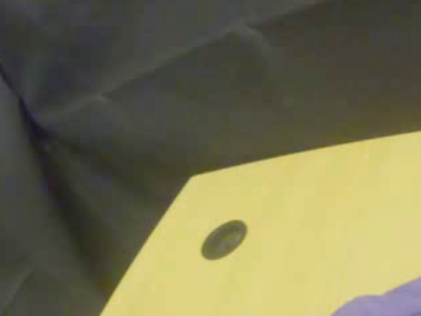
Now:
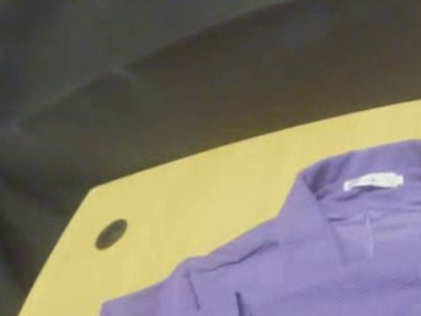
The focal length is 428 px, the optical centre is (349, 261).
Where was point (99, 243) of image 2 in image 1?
[207, 249]
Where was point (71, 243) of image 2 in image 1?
[167, 243]
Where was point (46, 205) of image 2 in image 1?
[134, 192]
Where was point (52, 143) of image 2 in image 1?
[150, 120]
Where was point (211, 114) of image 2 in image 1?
[368, 98]
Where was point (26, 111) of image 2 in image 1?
[117, 77]
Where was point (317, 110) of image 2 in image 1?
out of view
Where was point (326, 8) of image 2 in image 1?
out of view
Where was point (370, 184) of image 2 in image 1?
out of view
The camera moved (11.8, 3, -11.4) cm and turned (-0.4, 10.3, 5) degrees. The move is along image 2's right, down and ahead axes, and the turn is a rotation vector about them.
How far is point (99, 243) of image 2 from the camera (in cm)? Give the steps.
Same point in image 1: (207, 249)
Lens distortion: too large to triangulate
Depth by eye ~ 53.4 cm
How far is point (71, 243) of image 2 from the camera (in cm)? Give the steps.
Same point in image 1: (167, 243)
Lens distortion: too large to triangulate
Depth by eye ~ 56.9 cm
